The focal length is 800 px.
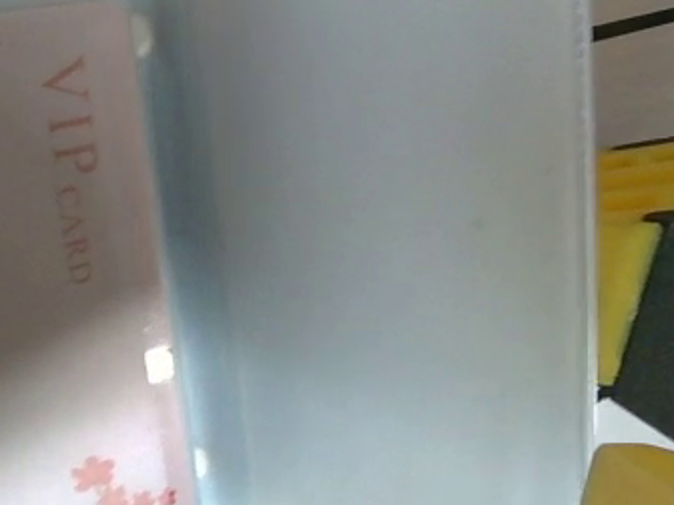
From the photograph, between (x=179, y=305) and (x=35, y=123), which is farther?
(x=179, y=305)

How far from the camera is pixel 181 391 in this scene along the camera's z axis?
128mm

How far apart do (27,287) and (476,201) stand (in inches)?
2.47

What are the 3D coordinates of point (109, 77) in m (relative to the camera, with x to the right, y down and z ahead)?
(-0.032, -0.025, 0.109)

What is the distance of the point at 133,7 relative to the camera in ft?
0.362

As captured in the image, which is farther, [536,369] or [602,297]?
[602,297]

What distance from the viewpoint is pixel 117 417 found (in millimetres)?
120

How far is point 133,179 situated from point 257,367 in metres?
0.038

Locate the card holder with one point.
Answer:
(380, 227)

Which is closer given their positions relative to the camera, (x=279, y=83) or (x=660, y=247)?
(x=279, y=83)

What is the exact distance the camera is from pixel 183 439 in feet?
0.427

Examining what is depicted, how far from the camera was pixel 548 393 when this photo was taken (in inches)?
4.63

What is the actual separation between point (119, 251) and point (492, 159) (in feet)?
0.178

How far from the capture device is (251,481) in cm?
14.2

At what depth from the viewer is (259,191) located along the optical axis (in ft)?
0.397

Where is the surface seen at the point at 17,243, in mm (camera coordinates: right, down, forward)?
(-44, -1, 104)

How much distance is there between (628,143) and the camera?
22.4 cm
